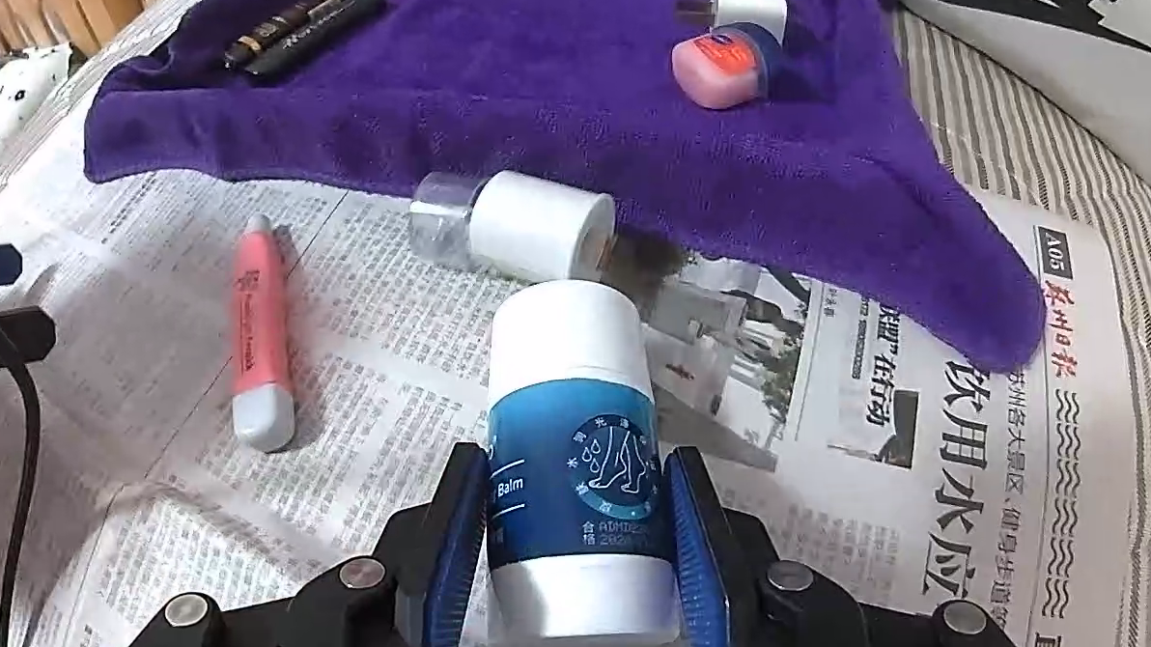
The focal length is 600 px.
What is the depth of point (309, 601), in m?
0.068
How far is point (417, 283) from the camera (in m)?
0.174
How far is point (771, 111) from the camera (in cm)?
19.9
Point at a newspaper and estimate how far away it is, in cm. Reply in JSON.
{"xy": [1000, 523], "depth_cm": 11.8}
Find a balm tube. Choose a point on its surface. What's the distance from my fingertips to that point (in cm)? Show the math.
Where the fingertips would meet: at (582, 474), depth ≈ 12.9 cm
Balm tube: at (577, 456), depth ≈ 9.6 cm
Forward = object depth - fingertip depth = 9.6 - 12.9 = -3.3 cm
Right of the fingertips ≈ -0.1 cm
Down from the fingertips ≈ -1.3 cm
Straight-line distance = sqrt(forward^2 + right^2 + down^2) = sqrt((-3.3)^2 + (-0.1)^2 + (-1.3)^2) = 3.5 cm
